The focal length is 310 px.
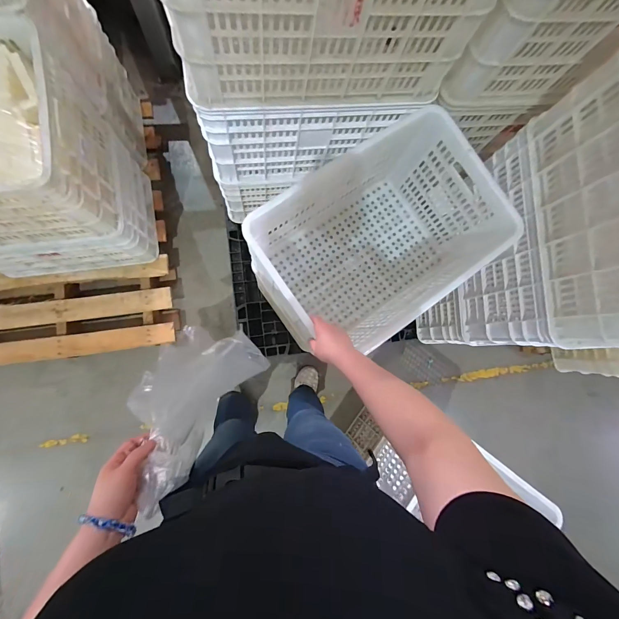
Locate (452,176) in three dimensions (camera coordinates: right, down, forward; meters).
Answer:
(0.352, -0.329, 0.755)

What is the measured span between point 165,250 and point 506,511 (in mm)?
1244

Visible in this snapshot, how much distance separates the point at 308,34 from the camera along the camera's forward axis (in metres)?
0.497

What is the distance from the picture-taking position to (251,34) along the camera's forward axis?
485mm

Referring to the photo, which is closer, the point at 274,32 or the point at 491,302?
the point at 274,32

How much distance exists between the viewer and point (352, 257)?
934 mm

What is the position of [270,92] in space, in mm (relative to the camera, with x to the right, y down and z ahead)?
(-76, -426, 600)

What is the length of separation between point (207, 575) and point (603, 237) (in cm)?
79.2

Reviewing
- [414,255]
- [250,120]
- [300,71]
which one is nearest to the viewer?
[300,71]

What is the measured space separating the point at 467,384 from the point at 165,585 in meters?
1.354

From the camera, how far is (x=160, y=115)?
1356mm

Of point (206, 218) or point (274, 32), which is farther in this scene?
point (206, 218)

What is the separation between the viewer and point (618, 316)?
527 mm

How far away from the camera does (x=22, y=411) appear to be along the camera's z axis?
1.157 m

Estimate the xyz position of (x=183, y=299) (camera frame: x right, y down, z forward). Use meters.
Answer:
(-0.519, -0.040, 1.259)

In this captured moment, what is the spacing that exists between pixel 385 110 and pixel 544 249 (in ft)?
1.531

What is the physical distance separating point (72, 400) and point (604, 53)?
6.062ft

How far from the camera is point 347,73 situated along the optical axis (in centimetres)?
58.2

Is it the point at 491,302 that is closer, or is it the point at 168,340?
the point at 491,302

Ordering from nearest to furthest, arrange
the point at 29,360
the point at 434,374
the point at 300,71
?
the point at 300,71 → the point at 29,360 → the point at 434,374

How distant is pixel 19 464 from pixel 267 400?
3.094 ft

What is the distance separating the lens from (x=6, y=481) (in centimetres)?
113.0

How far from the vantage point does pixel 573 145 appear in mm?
610
